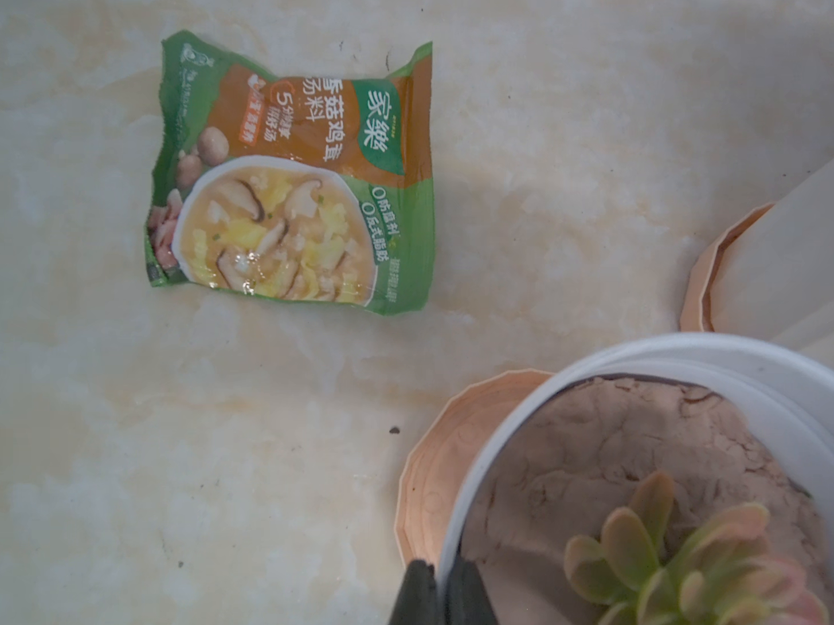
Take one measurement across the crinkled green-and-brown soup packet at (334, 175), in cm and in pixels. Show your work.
Physical size ≈ 13.9 cm
Opposite edges: (155, 166), (432, 180)
Apparent size = sqrt((432 - 155)^2 + (180 - 166)^2) = 277 px
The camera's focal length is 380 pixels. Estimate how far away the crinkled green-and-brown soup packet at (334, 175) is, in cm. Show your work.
Depth = focal length * physical size / apparent size = 380 * 13.9 / 277 = 19.1 cm
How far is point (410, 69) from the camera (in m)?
0.202
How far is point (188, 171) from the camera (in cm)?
19.1
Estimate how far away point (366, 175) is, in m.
0.197
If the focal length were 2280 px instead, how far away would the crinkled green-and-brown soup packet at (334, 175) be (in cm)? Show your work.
Depth = focal length * physical size / apparent size = 2280 * 13.9 / 277 = 114.4 cm
